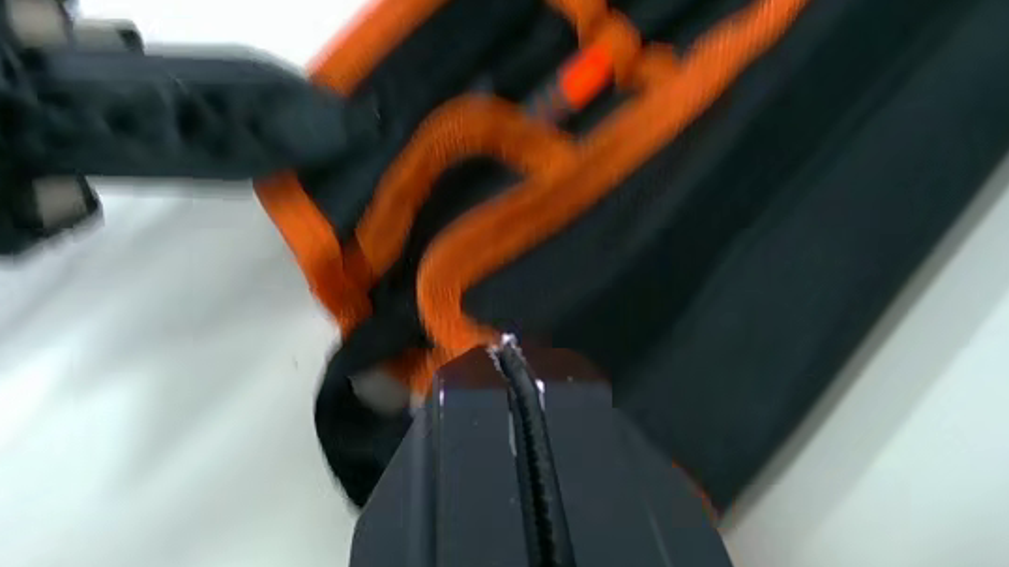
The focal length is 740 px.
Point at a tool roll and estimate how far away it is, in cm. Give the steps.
Location: (687, 130)
Edges: (259, 189), (978, 189)
Apparent size = 978 - 259 = 719 px
True size ≈ 14.4 cm
Distance = focal length * true size / apparent size = 740 * 14.4 / 719 = 14.8 cm
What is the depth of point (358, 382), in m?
0.14
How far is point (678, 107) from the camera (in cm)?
15.3
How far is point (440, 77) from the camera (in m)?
0.17
